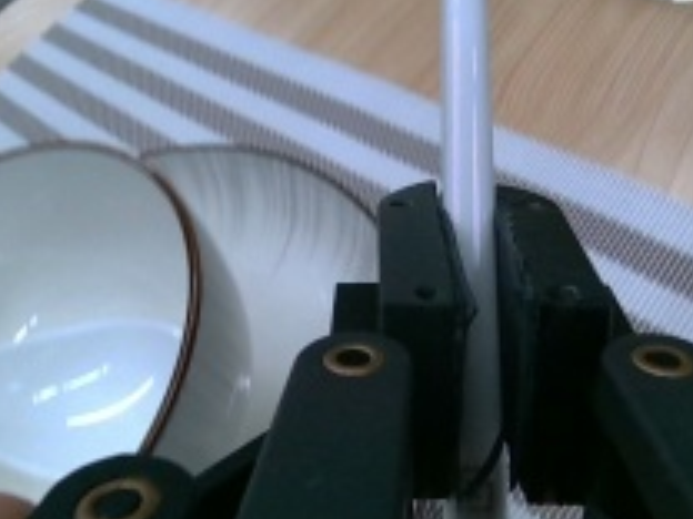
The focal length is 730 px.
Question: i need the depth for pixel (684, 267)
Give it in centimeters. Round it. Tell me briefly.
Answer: Approximately 19 cm.

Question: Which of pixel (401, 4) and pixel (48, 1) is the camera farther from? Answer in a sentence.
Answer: The farther one is pixel (48, 1).

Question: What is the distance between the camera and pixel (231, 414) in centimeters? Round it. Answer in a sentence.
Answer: Its depth is about 15 cm.

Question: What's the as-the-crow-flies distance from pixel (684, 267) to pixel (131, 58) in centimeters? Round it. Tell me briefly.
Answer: Just about 25 cm.

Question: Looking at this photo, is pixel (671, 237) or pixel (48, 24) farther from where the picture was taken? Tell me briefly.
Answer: Looks like pixel (48, 24).

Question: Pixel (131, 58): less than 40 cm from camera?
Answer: yes

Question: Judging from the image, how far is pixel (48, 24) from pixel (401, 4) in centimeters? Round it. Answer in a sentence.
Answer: They're about 20 cm apart.

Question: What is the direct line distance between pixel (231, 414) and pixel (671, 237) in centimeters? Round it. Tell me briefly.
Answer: Just about 12 cm.

